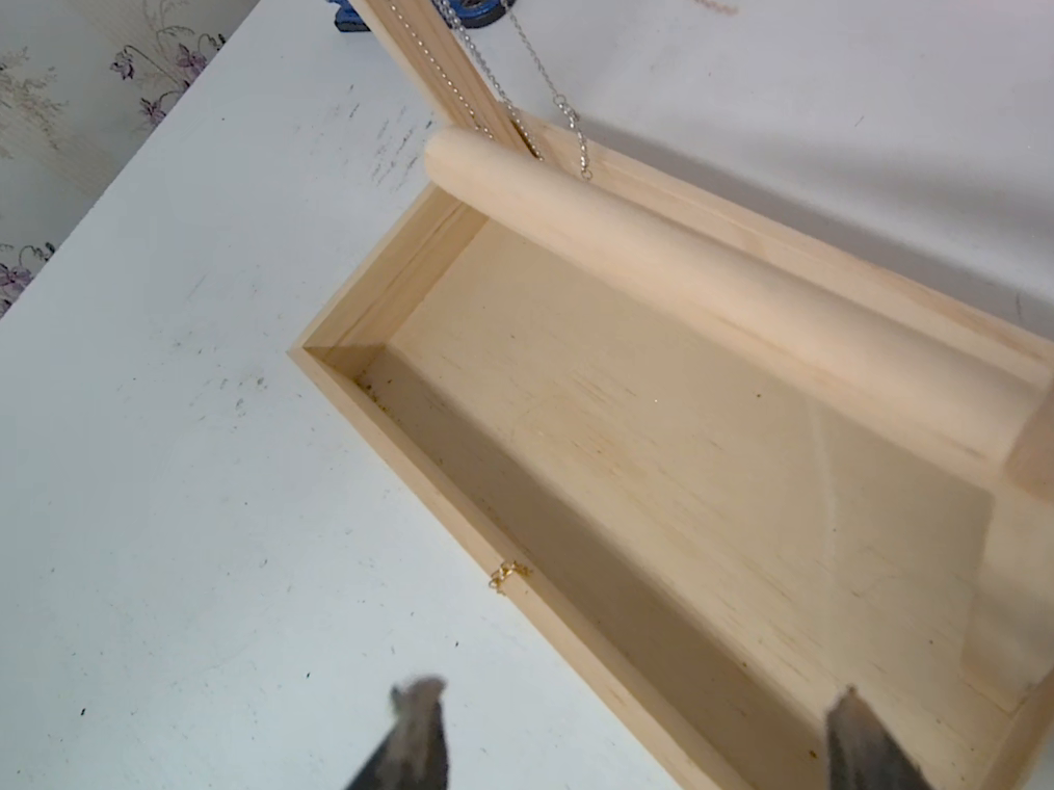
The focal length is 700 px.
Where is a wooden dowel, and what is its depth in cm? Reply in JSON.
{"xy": [944, 403], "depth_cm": 9.0}
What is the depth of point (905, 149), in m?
0.29
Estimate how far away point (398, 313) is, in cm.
34.4
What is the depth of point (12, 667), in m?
0.34
